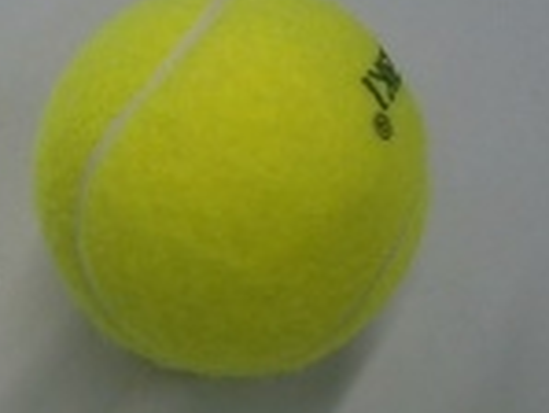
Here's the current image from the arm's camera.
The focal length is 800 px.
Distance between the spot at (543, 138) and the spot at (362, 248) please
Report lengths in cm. 10.3
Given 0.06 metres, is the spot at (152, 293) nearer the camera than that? No
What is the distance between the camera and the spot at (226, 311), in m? 0.112
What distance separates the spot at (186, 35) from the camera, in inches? 4.6
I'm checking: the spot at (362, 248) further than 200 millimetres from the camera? No
